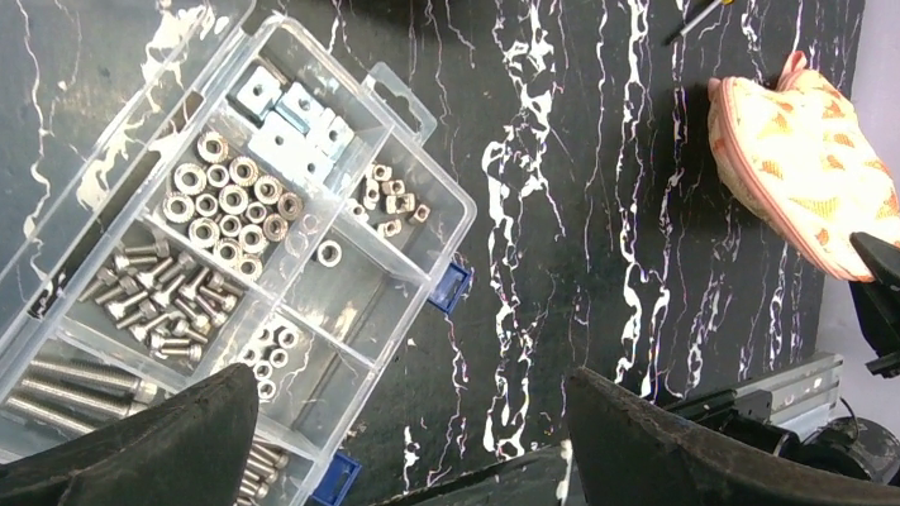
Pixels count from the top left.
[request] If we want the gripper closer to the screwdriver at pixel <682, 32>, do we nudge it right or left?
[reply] right
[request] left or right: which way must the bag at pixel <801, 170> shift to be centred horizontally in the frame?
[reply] left
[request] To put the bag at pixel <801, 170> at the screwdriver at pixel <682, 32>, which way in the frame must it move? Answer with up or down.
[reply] up
